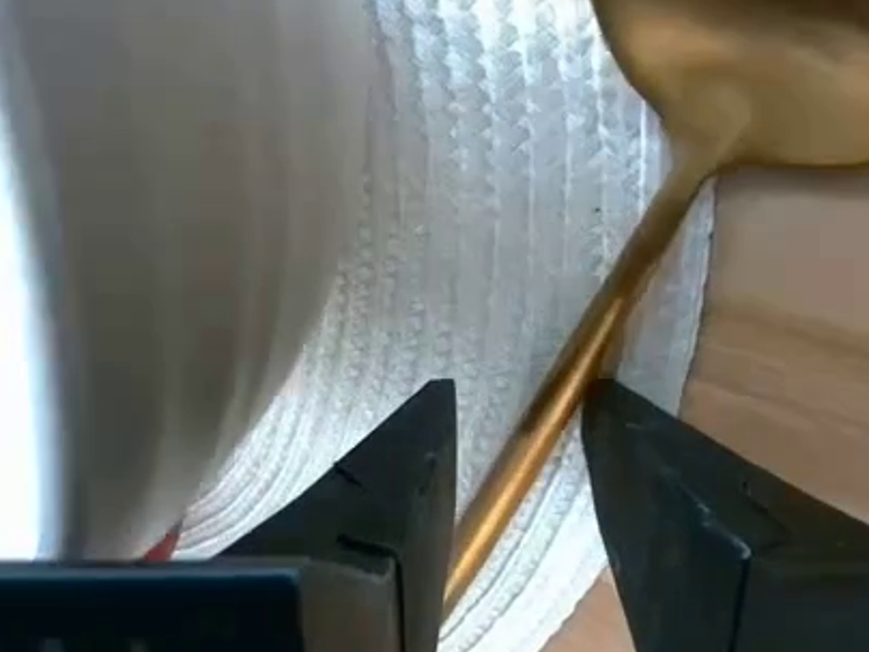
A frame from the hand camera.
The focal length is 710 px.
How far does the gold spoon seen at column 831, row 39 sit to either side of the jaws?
3.3 cm to the right to line up with the gold spoon seen at column 831, row 39.

